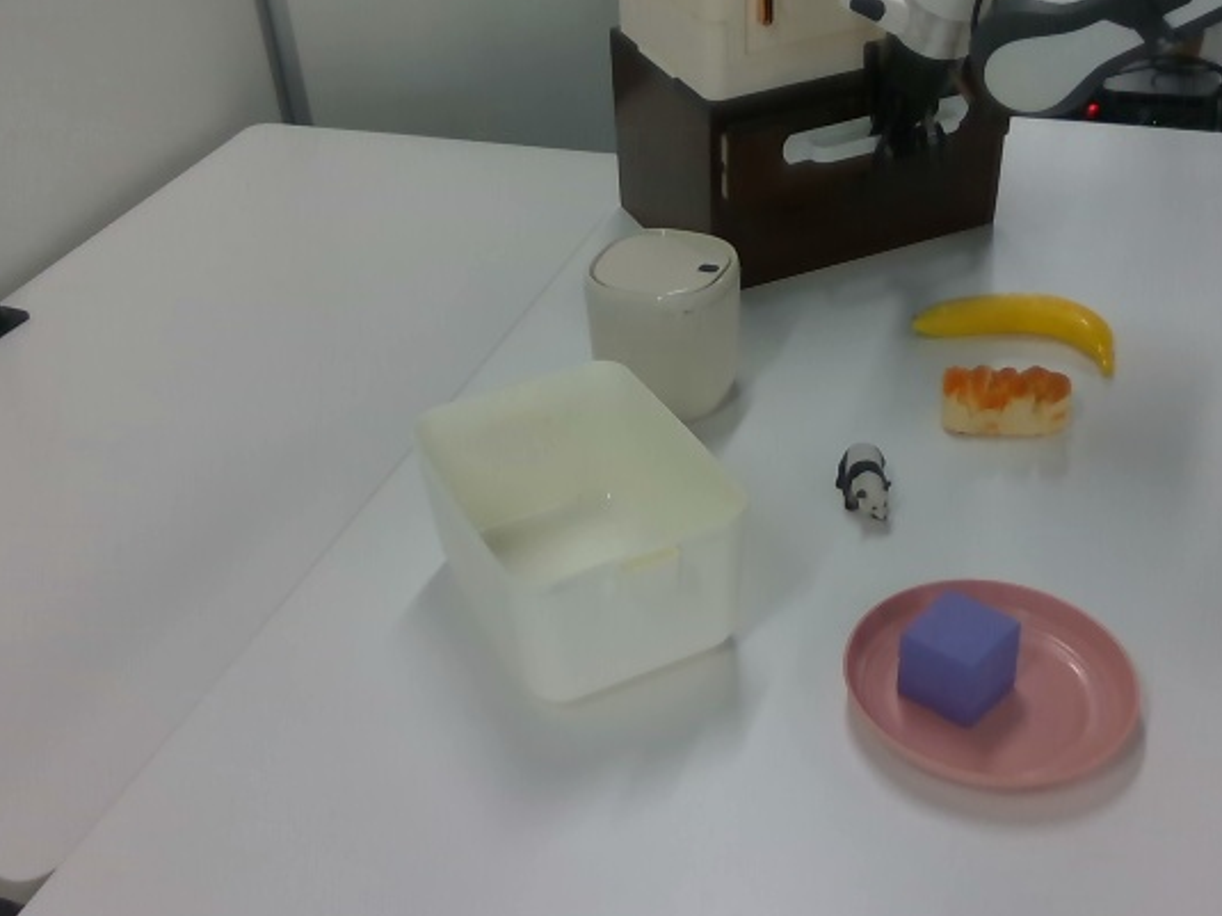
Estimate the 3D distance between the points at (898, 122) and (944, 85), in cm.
7.1
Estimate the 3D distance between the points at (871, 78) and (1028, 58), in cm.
30.3
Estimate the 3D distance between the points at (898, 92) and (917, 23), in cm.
10.8
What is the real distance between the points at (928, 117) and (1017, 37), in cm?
23.1
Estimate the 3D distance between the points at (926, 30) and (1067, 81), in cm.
16.8
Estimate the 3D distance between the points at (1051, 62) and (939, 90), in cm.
21.7
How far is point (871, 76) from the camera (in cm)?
134.7
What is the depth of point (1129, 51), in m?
1.033
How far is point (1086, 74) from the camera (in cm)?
105.9
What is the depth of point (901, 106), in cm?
130.3
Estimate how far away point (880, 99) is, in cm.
133.3
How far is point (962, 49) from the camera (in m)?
1.207
